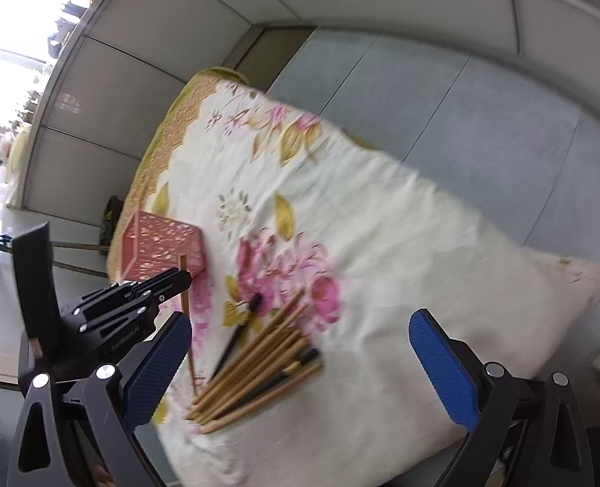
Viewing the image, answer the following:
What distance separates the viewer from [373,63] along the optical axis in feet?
1.960

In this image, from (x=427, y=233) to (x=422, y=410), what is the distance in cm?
12.6

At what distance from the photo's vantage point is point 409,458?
0.475 feet

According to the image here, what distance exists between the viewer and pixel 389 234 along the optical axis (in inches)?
7.58

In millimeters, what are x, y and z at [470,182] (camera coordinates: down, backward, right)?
(-114, -429, 321)

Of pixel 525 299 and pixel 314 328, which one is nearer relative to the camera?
pixel 525 299

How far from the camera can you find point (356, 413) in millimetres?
181

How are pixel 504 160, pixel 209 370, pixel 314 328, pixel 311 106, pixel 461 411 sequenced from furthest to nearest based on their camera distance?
pixel 311 106
pixel 504 160
pixel 209 370
pixel 314 328
pixel 461 411

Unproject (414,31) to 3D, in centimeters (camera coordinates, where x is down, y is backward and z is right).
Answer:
(-52.5, -47.5, 28.6)

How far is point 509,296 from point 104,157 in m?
1.322

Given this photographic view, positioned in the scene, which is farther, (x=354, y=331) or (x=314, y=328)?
(x=314, y=328)

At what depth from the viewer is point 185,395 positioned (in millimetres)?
332

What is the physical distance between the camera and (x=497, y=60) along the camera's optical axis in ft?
1.259

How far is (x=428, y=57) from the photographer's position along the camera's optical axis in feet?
1.635

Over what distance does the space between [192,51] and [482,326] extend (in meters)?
1.275

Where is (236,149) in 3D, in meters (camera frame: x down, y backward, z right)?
(-0.126, -0.343, -0.085)

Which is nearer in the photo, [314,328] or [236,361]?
[314,328]

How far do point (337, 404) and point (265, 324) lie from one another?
0.106 meters

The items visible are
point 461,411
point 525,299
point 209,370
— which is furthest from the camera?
point 209,370

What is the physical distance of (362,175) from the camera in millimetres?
216

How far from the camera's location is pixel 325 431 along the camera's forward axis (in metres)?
0.193

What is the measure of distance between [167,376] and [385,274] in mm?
156

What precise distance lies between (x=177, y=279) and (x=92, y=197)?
1.156 meters
